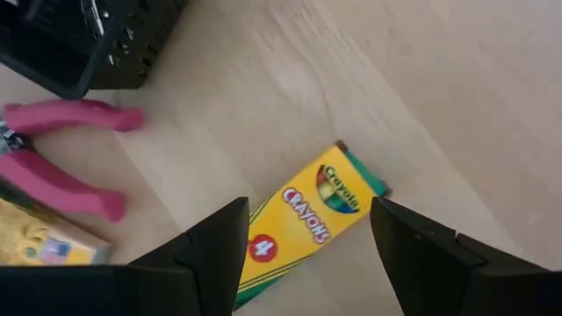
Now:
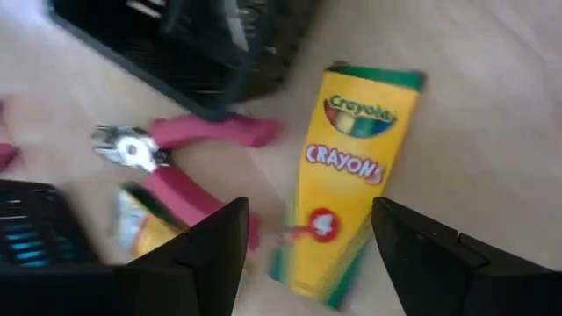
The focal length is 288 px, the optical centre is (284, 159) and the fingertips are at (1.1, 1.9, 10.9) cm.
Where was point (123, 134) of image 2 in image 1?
out of view
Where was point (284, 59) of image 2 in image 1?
[144, 58]
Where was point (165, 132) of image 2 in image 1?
[22, 117]
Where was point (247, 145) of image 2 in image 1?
[111, 129]
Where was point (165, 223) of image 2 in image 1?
[20, 207]
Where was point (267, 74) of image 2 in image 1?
[131, 69]
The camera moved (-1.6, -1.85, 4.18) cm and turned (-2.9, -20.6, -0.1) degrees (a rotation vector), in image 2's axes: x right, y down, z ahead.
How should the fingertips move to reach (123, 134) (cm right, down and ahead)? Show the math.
Same point in image 1: out of view, so can't triangulate
Estimated depth ≈ 18.1 cm
Right of the camera = (x − centre x) × depth ÷ focal length = (123 − 284) × 18.1 ÷ 288 = -10.1 cm
Down from the camera = (y − centre y) × depth ÷ focal length = (134 − 159) × 18.1 ÷ 288 = -1.6 cm
Offset = (right, down, depth) − fingertips = (-10.1, -1.6, 18.1) − (1.1, 1.9, 10.9) = (-11.2, -3.5, 7.2) cm
If I closed now, would that point be between the fingertips? no
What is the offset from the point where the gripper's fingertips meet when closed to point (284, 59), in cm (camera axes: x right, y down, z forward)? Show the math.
Same point in image 1: (144, 58)
Lens distortion: small
Without the rotation = (144, 58) rotated by (2.9, 20.6, 0.1) degrees = (256, 52)
Disparity in x = 256 − 284 = -28 px
Pixels from centre = 256 − 284 = -28 px
Depth = (focal length × move right − pixels from centre × move ahead) ÷ disparity = (288 × (-1.6) − (-28) × 4.18) ÷ (-28) = (-460.8 − (-117.04)) ÷ (-28) = -343.76 ÷ (-28) = 12.3 cm
Right of the camera = (x − centre x) × depth ÷ focal length = (284 − 284) × 12.3 ÷ 288 = 0.0 cm
Down from the camera = (y − centre y) × depth ÷ focal length = (59 − 159) × 12.3 ÷ 288 = -4.3 cm
Offset = (right, down, depth) − fingertips = (0.0, -4.3, 12.3) − (1.1, 1.9, 10.9) = (-1.1, -6.2, 1.4) cm
If I closed now, would that point be between the fingertips? no
